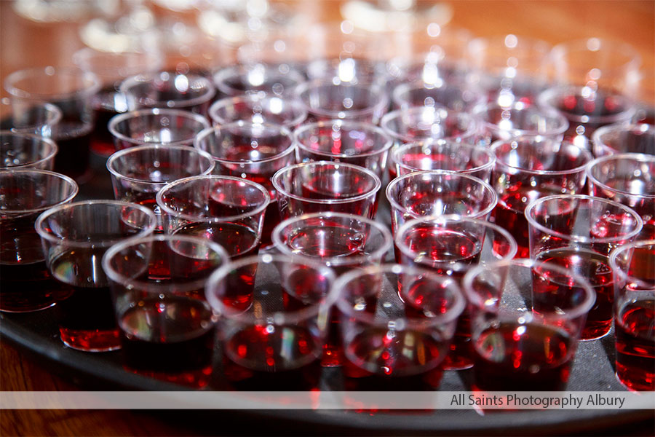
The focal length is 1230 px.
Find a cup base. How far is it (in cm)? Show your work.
Location: (91, 339)
Edges: (60, 337), (120, 341)
Apparent size = sqrt((120 - 60)^2 + (341 - 337)^2) = 60 px
Actual size ≈ 2.0 cm
Depth = focal length * actual size / apparent size = 1230 * 2.0 / 60 = 41.0 cm
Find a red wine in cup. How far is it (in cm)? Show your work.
Location: (521, 358)
Edges: (474, 360), (572, 356)
Apparent size = sqrt((572 - 474)^2 + (360 - 356)^2) = 98 px
Actual size ≈ 3.1 cm
Depth = focal length * actual size / apparent size = 1230 * 3.1 / 98 = 38.9 cm
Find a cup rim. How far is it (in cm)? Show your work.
Location: (530, 265)
Edges: (465, 275), (594, 293)
Apparent size = sqrt((594 - 465)^2 + (293 - 275)^2) = 130 px
Actual size ≈ 4.1 cm
Depth = focal length * actual size / apparent size = 1230 * 4.1 / 130 = 38.8 cm
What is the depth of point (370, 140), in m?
0.53
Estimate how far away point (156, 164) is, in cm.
49.2
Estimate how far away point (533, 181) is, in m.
0.49
